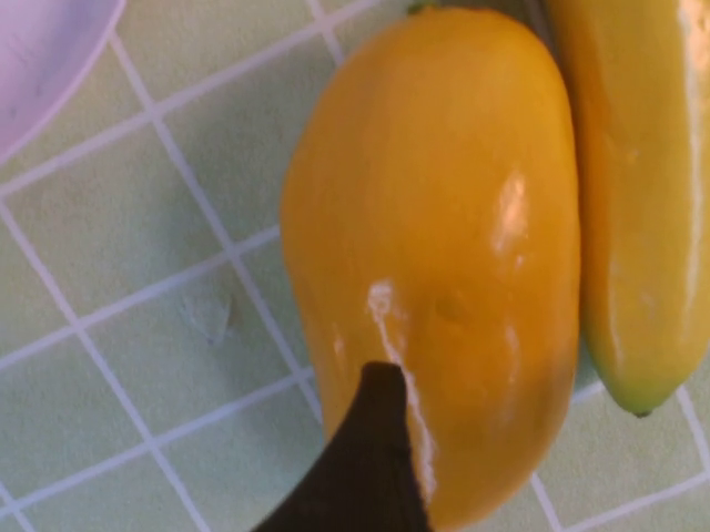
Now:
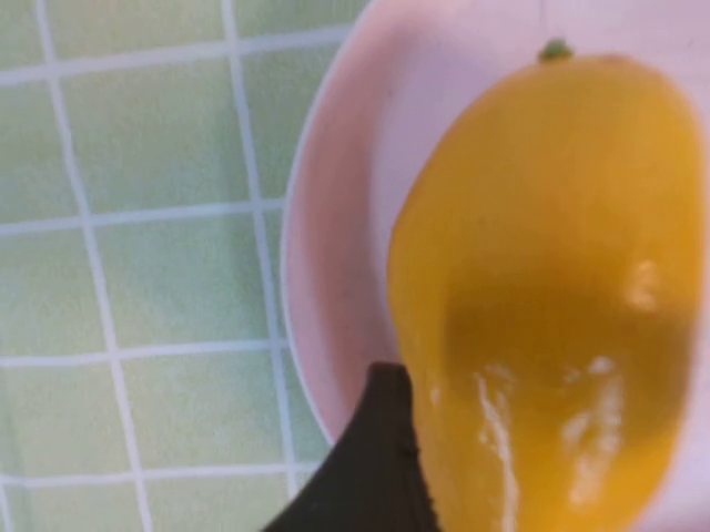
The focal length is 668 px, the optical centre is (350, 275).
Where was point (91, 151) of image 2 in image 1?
out of view
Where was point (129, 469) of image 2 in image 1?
out of view
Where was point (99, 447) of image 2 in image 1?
out of view
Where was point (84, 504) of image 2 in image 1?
out of view
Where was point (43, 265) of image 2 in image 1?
out of view
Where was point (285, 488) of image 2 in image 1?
out of view
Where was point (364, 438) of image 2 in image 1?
on the gripper
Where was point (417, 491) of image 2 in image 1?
on the gripper
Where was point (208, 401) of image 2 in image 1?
out of view
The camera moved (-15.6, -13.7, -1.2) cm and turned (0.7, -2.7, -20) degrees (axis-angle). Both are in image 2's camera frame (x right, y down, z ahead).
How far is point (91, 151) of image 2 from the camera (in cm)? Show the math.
In image 1: out of view, so can't triangulate
Estimated depth ≈ 18.8 cm
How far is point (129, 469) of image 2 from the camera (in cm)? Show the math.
In image 1: out of view, so can't triangulate
Estimated depth ≈ 21.2 cm
